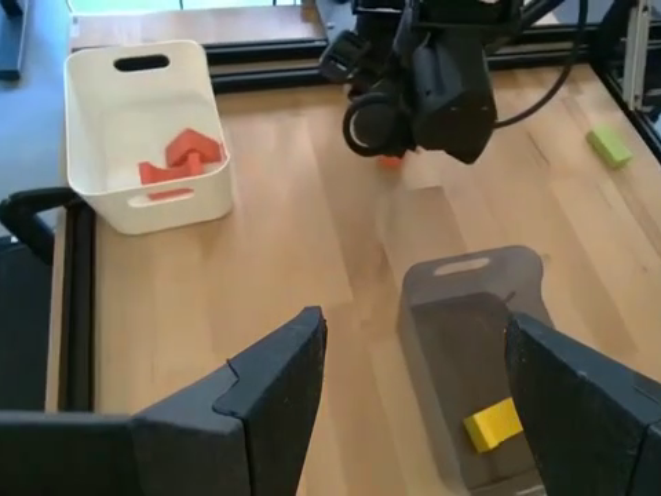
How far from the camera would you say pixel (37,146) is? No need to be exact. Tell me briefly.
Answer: Looks like 1590 mm.
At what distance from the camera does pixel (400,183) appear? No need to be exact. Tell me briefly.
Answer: It's roughly 546 mm from the lens.
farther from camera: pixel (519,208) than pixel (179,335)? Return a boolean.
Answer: True
